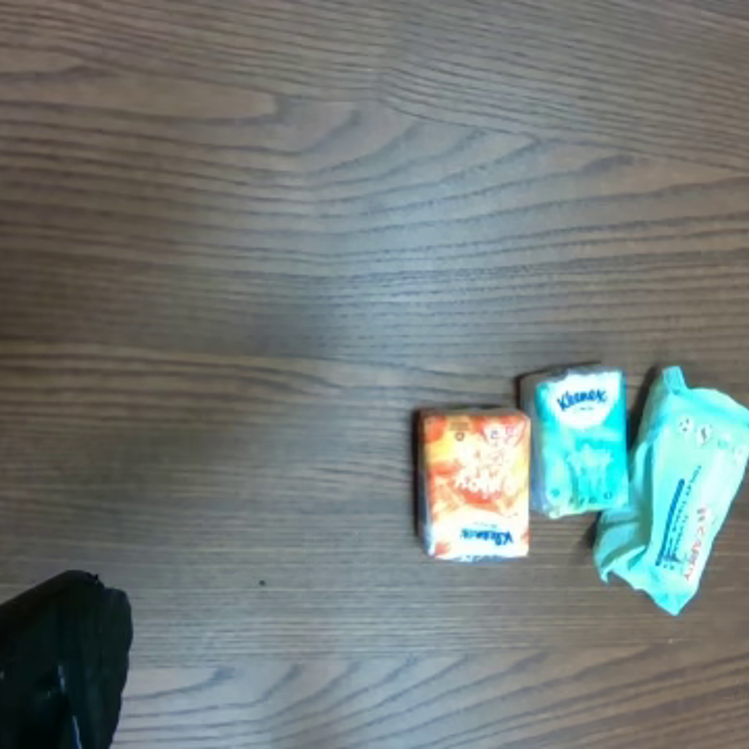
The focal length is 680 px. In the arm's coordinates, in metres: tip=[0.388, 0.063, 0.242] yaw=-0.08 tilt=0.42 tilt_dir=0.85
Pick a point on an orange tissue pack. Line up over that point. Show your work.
Orange tissue pack: pixel (473, 450)
Spot straight below the gripper: (306, 382)
Gap right in the picture ~ 0.077 m
Gap up in the picture ~ -0.031 m
Picture right, in the arm's axes = (cos(yaw), sin(yaw)) = (cos(-0.08), sin(-0.08)) = (0.997, -0.080)
Picture up, in the arm's axes = (-sin(yaw), cos(yaw)) = (0.080, 0.997)
Move = gap right * picture right + gap up * picture up = 0.077 * (0.997, -0.080) + (-0.031) * (0.080, 0.997) = (0.074, -0.037) m
New position = tip + move = (0.388, 0.063) + (0.074, -0.037) = (0.462, 0.026) m
Distance to move = sqrt(0.074**2 + (-0.037)**2) = 0.083 m
Lined up before moving (within 0.02 m)? 0.083 >= 0.02, so no
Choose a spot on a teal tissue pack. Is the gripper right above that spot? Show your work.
Teal tissue pack: pixel (571, 398)
Spot straight below the gripper: (306, 382)
Gap right in the picture ~ 0.129 m
Gap up in the picture ~ -0.007 m
Picture right, in the arm's axes = (cos(yaw), sin(yaw)) = (cos(-0.08), sin(-0.08)) = (0.997, -0.080)
Picture up, in the arm's axes = (-sin(yaw), cos(yaw)) = (0.080, 0.997)
Move = gap right * picture right + gap up * picture up = 0.129 * (0.997, -0.080) + (-0.007) * (0.080, 0.997) = (0.128, -0.017) m
New position = tip + move = (0.388, 0.063) + (0.128, -0.017) = (0.516, 0.046) m
Distance to move = sqrt(0.128**2 + (-0.017)**2) = 0.129 m
Lined up (within 0.02 m)? 0.129 >= 0.02, so no
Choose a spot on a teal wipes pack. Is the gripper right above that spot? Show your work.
Teal wipes pack: pixel (695, 433)
Spot straight below the gripper: (306, 382)
Gap right in the picture ~ 0.207 m
Gap up in the picture ~ -0.030 m
Picture right, in the arm's axes = (cos(yaw), sin(yaw)) = (cos(-0.08), sin(-0.08)) = (0.997, -0.080)
Picture up, in the arm's axes = (-sin(yaw), cos(yaw)) = (0.080, 0.997)
Move = gap right * picture right + gap up * picture up = 0.207 * (0.997, -0.080) + (-0.030) * (0.080, 0.997) = (0.204, -0.046) m
New position = tip + move = (0.388, 0.063) + (0.204, -0.046) = (0.592, 0.017) m
Distance to move = sqrt(0.204**2 + (-0.046)**2) = 0.209 m
Lined up (within 0.02 m)? 0.209 >= 0.02, so no
